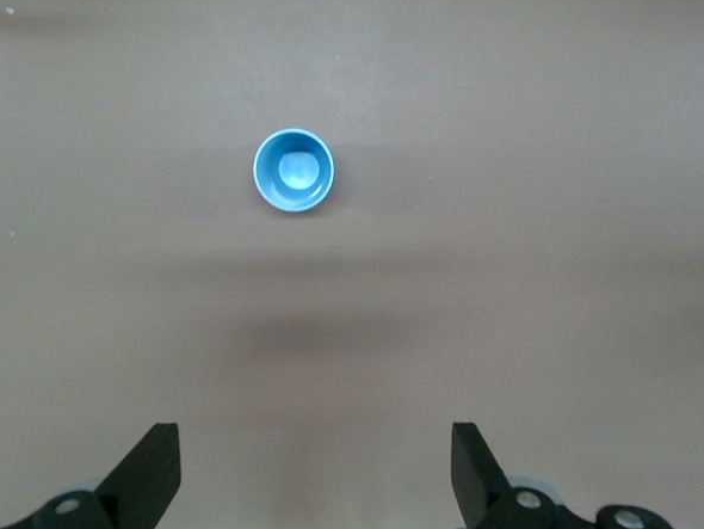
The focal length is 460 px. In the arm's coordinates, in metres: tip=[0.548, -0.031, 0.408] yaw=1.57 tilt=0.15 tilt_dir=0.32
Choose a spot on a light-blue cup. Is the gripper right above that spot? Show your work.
Light-blue cup: pixel (292, 170)
Where the gripper would land: (320, 230)
Offset right in the image: about -0.030 m
Offset up in the image: about 0.075 m
Image right, in the arm's axes = (cos(yaw), sin(yaw)) = (cos(1.57), sin(1.57)) = (0.001, 1.000)
Image up, in the arm's axes = (-sin(yaw), cos(yaw)) = (-1.000, 0.001)
Move = offset right * image right + offset up * image up = -0.030 * (0.001, 1.000) + 0.075 * (-1.000, 0.001) = (-0.075, -0.030) m
Goal = tip + move = (0.548, -0.031) + (-0.075, -0.030) = (0.473, -0.061) m
Distance to move = sqrt((-0.075)^2 + (-0.030)^2) = 0.081 m
Lined up (within 0.02 m)? 0.081 >= 0.02, so no
